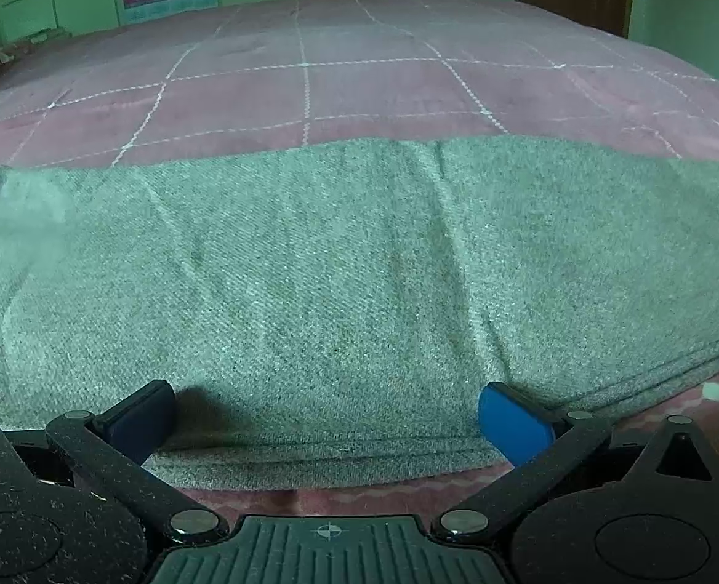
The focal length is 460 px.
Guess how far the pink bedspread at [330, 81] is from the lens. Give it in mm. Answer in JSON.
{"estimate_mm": 421}

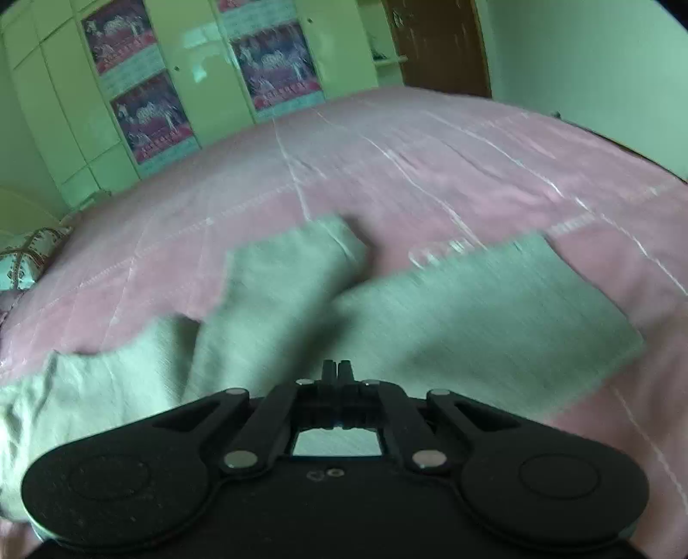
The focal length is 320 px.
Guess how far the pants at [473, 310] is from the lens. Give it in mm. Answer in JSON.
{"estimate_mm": 207}

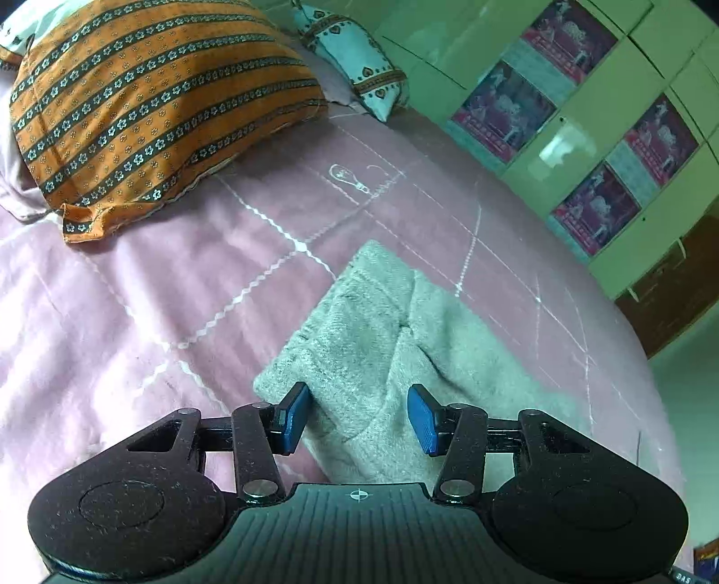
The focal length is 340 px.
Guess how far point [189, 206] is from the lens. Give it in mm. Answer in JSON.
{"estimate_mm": 227}

